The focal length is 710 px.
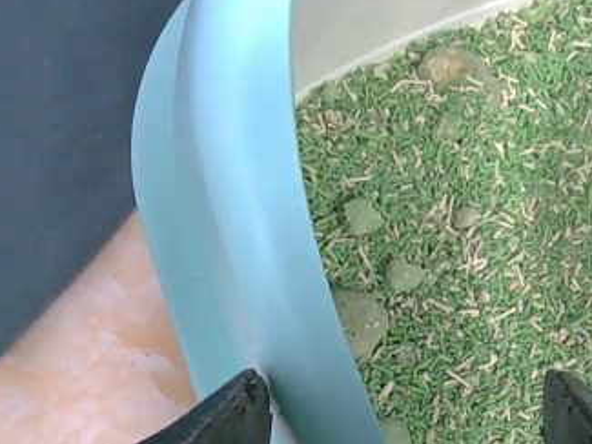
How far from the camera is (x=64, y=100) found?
28.4 cm

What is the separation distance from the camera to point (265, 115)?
0.136 m

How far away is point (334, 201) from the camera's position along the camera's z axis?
27.5cm

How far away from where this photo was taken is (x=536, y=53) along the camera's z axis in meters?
0.295

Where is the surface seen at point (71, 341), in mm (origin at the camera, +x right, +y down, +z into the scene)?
(-89, 48, 296)

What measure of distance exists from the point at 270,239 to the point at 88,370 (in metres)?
0.185

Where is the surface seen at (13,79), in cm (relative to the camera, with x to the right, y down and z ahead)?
(-10.2, -5.2, 28.5)

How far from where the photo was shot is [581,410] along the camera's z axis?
0.112 m

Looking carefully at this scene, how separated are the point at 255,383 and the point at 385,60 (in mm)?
191

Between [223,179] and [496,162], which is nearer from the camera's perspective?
[223,179]

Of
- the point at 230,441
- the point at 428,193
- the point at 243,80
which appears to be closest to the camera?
the point at 230,441

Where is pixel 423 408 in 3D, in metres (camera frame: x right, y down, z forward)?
(0.047, 0.069, 0.255)

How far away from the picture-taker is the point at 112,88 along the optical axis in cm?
28.4

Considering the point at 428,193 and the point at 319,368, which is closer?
the point at 319,368

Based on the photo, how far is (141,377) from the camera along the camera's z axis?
29.2cm

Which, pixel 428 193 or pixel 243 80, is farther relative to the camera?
pixel 428 193

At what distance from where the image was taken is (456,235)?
0.277 meters

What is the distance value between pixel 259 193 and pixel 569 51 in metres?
0.211

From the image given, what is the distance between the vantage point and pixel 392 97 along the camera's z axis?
0.290m

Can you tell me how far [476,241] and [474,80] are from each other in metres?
0.066

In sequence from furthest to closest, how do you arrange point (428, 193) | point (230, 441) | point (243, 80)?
point (428, 193)
point (243, 80)
point (230, 441)

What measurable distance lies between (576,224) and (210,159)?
7.80 inches

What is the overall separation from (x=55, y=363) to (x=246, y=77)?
0.647 ft
